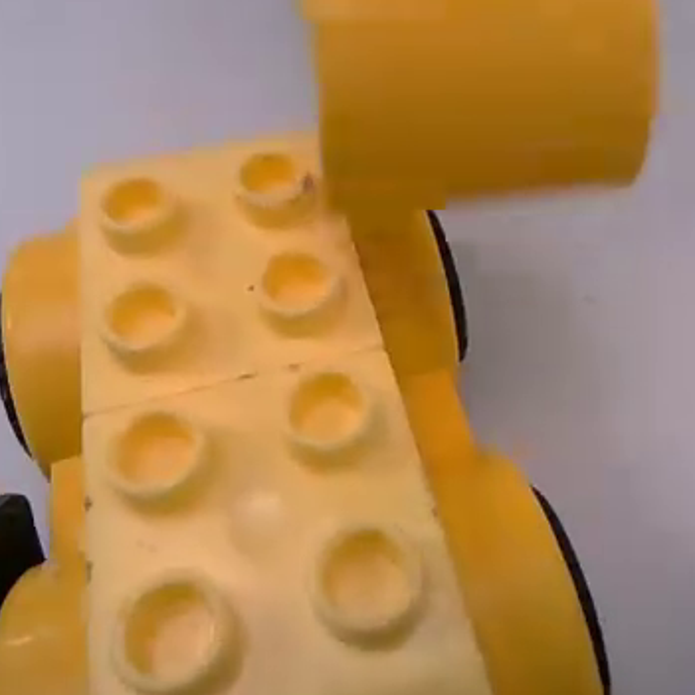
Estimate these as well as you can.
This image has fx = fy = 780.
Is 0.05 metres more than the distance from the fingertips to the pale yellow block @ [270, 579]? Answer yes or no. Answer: Yes
